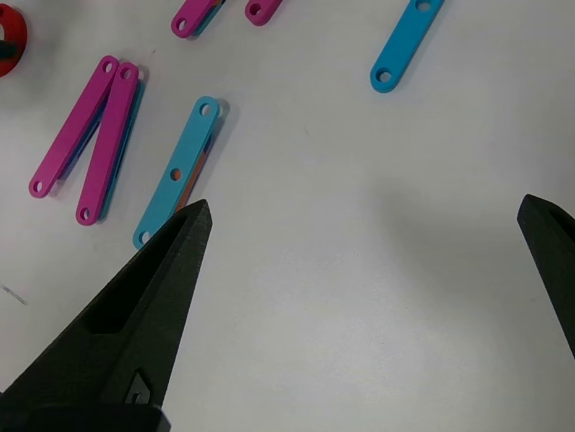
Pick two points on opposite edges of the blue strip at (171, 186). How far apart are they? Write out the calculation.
True size ~ 10.6 cm
Edges: (149, 235), (213, 99)
Size in the image = sqrt((213 - 149)**2 + (235 - 99)**2) = 150 px
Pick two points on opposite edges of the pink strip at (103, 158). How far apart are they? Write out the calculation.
True size ~ 12.8 cm
Edges: (85, 224), (130, 63)
Size in the image = sqrt((130 - 85)**2 + (224 - 63)**2) = 167 px
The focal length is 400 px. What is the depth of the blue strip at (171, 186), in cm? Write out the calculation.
Distance from the camera = focal length * true size / size in the image = 400 * 10.6 / 150 = 28.3 cm
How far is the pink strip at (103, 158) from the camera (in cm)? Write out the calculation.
Distance from the camera = focal length * true size / size in the image = 400 * 12.8 / 167 = 30.7 cm
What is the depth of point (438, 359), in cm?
23.0
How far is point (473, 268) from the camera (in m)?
0.23
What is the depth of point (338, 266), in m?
0.25
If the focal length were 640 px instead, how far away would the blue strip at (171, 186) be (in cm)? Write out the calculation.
Distance from the camera = focal length * true size / size in the image = 640 * 10.6 / 150 = 45.2 cm
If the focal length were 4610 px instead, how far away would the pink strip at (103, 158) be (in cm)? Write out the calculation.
Distance from the camera = focal length * true size / size in the image = 4610 * 12.8 / 167 = 353.3 cm
